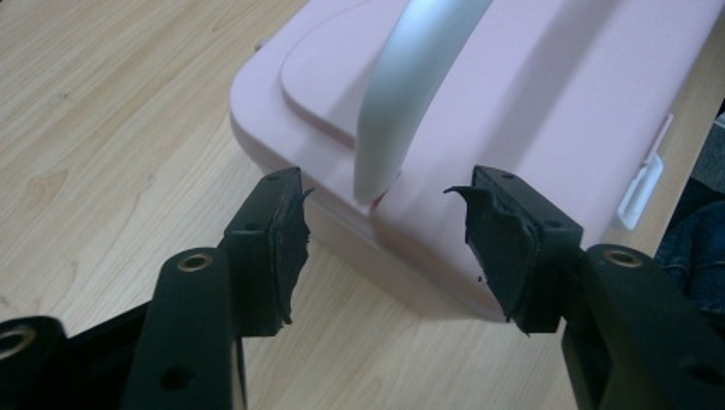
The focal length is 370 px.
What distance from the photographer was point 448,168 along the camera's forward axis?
0.143 m

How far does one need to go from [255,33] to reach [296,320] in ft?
0.848

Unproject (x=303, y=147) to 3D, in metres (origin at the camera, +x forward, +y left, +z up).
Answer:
(0.150, 0.023, 0.023)

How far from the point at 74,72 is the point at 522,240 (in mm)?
393

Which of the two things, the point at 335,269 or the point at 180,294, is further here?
the point at 335,269

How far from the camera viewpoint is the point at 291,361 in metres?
0.254

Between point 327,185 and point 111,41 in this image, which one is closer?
point 327,185

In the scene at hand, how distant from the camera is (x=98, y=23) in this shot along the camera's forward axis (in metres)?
0.340

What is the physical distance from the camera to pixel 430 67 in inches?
3.46

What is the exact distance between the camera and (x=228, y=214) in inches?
11.22

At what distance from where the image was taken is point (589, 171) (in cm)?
14.5

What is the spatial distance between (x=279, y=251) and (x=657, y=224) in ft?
1.114

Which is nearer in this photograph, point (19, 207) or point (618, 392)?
point (618, 392)

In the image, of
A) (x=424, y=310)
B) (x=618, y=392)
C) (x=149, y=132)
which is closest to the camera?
(x=618, y=392)

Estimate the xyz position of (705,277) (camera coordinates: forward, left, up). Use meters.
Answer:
(0.280, -0.263, -0.056)

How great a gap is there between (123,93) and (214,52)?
8.5 cm

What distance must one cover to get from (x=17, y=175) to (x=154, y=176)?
0.350 feet

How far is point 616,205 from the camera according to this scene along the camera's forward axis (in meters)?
0.146

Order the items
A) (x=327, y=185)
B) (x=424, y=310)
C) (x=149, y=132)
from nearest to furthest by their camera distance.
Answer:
1. (x=327, y=185)
2. (x=424, y=310)
3. (x=149, y=132)

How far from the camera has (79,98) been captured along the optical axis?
31.3 centimetres

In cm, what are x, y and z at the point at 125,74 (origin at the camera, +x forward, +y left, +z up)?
(32.2, 20.6, 11.4)

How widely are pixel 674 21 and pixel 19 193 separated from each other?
43.3cm

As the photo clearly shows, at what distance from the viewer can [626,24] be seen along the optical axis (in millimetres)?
168
